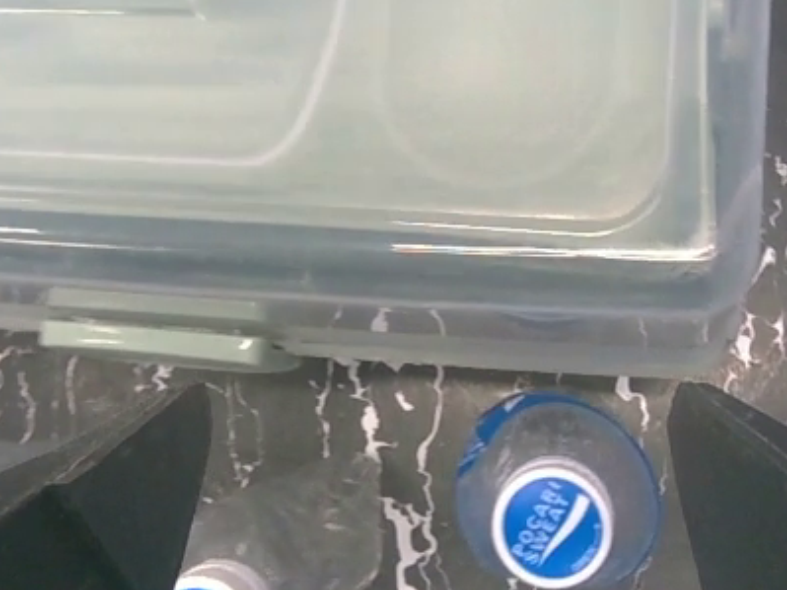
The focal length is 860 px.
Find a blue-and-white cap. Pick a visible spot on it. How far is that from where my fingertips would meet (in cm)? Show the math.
Where the fingertips would meet: pixel (438, 398), depth ≈ 14.9 cm
Blue-and-white cap: pixel (555, 517), depth ≈ 21.0 cm
Forward = object depth - fingertip depth = 21.0 - 14.9 = 6.1 cm
Right of the fingertips ≈ 2.8 cm
Down from the fingertips ≈ 3.7 cm
Straight-line distance = √(forward² + right² + down²) = √(6.1² + 2.8² + 3.7²) = 7.7 cm
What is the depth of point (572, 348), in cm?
31.1
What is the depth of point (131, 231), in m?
0.252
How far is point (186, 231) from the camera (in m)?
0.247
